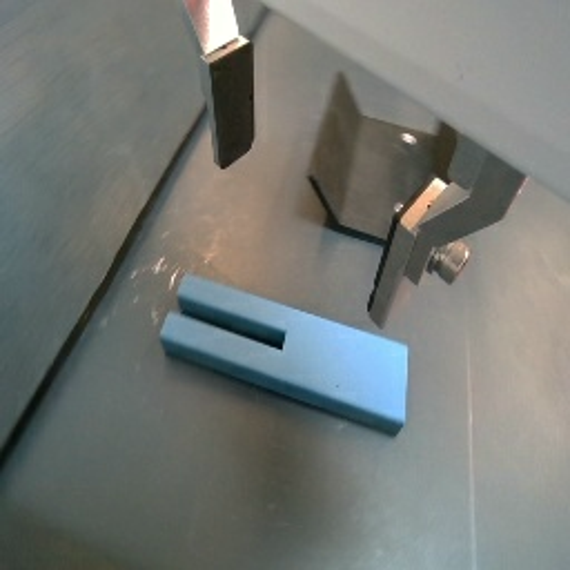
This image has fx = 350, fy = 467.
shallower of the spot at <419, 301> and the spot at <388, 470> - the spot at <388, 470>
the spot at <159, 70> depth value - 306 millimeters
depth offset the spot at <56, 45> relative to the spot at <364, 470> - 49 millimeters
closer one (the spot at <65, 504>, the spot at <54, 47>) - the spot at <65, 504>
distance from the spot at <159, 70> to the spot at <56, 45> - 81 millimeters
